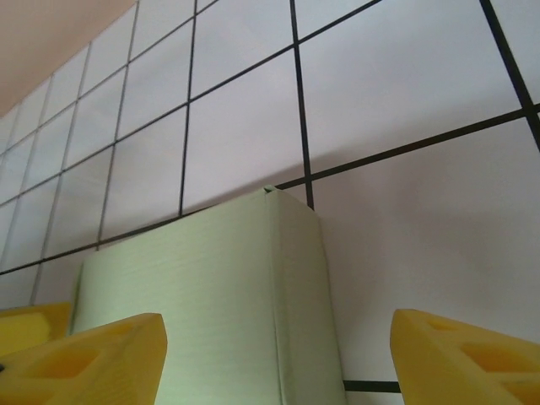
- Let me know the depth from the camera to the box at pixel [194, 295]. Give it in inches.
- roughly 5.8 in
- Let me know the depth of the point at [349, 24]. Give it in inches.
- roughly 7.8 in
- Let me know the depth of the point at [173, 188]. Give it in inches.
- roughly 9.7 in
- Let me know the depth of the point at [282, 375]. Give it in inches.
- roughly 4.5 in
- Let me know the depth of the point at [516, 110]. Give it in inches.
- roughly 5.3 in
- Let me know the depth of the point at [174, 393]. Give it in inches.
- roughly 5.5 in
